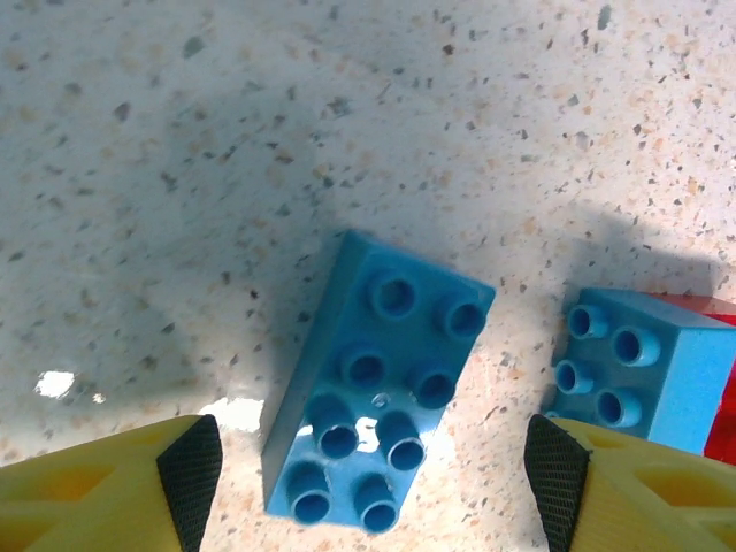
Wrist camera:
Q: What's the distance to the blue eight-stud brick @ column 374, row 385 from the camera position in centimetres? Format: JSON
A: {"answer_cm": 9.7}
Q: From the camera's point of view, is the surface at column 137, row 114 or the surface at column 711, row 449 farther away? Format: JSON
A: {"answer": "surface at column 711, row 449"}
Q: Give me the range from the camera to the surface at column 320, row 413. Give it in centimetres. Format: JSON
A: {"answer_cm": 9.7}
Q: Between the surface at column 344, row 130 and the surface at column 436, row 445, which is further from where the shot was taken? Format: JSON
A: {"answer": "surface at column 436, row 445"}
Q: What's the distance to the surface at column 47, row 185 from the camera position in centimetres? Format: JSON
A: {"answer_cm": 8.7}
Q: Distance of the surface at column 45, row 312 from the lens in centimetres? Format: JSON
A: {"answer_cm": 9.3}
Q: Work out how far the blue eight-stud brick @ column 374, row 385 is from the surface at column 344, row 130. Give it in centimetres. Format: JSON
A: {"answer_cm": 5.6}
